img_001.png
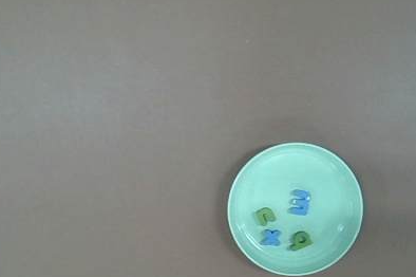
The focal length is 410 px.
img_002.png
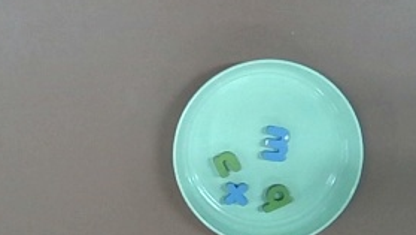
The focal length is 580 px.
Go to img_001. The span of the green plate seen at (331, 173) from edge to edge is 200 millimeters.
